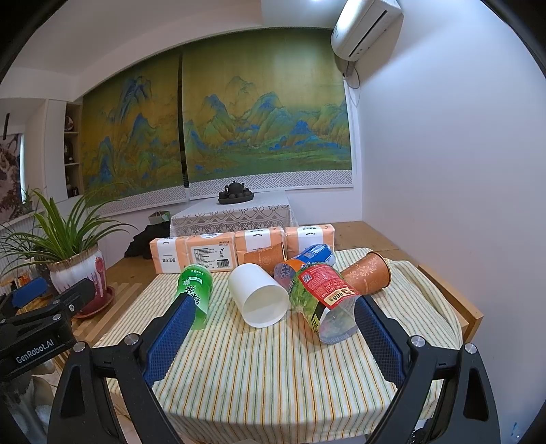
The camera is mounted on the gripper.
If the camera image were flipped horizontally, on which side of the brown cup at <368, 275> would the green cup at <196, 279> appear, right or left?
Right.
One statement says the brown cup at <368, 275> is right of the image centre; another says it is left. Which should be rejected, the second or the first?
The second.
